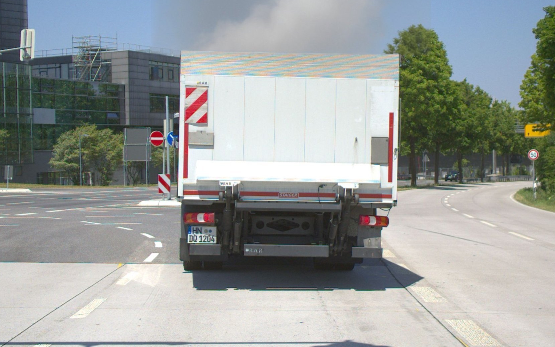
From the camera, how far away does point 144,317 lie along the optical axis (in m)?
11.1

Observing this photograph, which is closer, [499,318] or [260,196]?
[499,318]

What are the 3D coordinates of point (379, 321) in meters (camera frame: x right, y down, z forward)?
(0.98, 1.42, 11.04)

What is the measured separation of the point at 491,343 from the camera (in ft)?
32.2

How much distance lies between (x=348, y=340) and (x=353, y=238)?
10.9ft

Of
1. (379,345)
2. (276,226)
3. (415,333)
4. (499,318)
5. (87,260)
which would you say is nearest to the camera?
(379,345)

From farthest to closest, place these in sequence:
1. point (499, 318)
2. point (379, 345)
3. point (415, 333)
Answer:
point (499, 318), point (415, 333), point (379, 345)

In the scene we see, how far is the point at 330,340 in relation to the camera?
9.78m

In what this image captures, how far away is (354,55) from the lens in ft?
41.9

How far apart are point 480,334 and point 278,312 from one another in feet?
7.18

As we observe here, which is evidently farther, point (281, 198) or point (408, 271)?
point (408, 271)

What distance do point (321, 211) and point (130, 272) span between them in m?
3.85

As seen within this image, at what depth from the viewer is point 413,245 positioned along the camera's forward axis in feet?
70.3

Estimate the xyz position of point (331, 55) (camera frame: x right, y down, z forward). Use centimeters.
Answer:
(60, -131, 1275)

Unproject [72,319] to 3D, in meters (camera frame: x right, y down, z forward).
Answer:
(-1.97, 1.39, 10.91)

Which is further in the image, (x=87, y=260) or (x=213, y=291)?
(x=87, y=260)

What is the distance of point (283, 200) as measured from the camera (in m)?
12.7

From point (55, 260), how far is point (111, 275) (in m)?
2.22

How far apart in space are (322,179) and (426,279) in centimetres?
308

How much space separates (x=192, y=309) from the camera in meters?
11.7

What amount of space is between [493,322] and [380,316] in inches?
43.1

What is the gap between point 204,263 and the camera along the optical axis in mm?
14970

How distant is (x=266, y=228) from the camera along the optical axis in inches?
528
